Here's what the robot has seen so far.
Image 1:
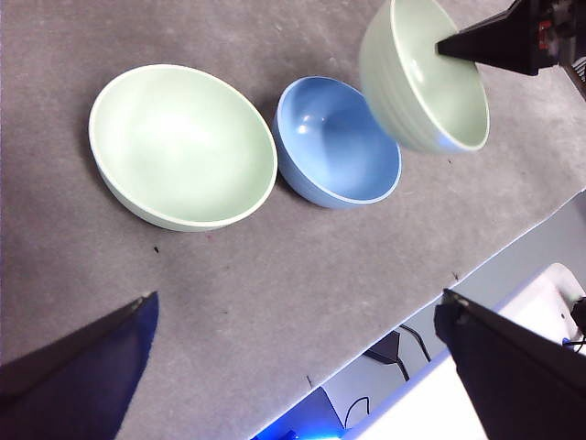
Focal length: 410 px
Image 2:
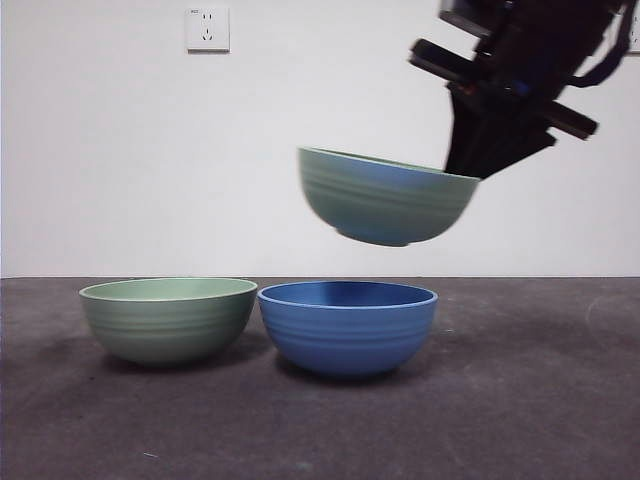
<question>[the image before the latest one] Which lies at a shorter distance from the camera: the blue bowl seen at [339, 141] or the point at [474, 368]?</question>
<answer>point at [474, 368]</answer>
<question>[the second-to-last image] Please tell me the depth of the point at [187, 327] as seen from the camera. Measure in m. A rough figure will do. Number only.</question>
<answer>0.31</answer>
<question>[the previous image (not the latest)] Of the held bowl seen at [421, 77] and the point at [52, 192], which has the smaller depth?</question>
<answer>point at [52, 192]</answer>
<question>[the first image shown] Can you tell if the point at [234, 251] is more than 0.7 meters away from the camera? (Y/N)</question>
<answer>N.</answer>
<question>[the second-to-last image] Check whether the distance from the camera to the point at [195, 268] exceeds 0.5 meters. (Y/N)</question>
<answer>N.</answer>
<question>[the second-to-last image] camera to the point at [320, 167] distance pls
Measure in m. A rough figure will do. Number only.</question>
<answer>0.42</answer>
